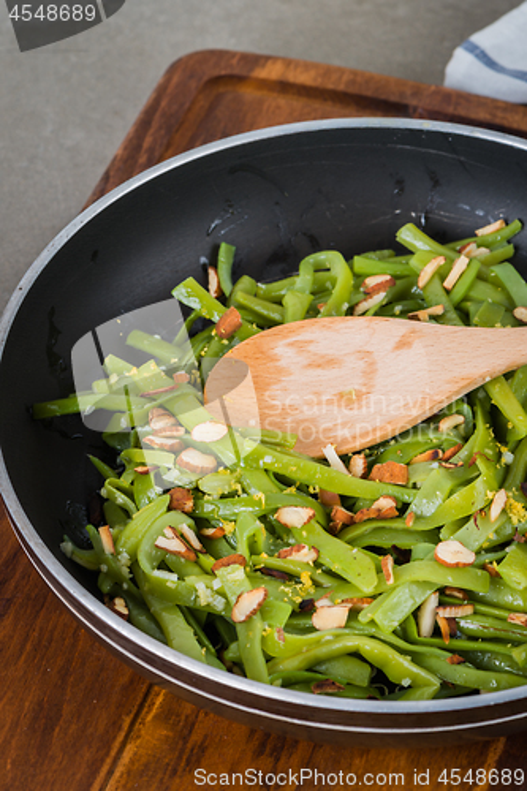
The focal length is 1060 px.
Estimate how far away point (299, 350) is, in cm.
46.2
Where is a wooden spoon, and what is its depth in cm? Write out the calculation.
Pixel: (355, 377)
Edge pixels: (206, 396), (526, 355)
Size in pixels = sqrt((526 - 206)^2 + (396 - 355)^2) = 323 px
True size: about 14.0 cm
Distance from the camera = focal length * true size / size in pixels = 1060 * 14.0 / 323 = 45.9 cm
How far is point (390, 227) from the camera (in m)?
0.51
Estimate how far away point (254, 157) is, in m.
0.49
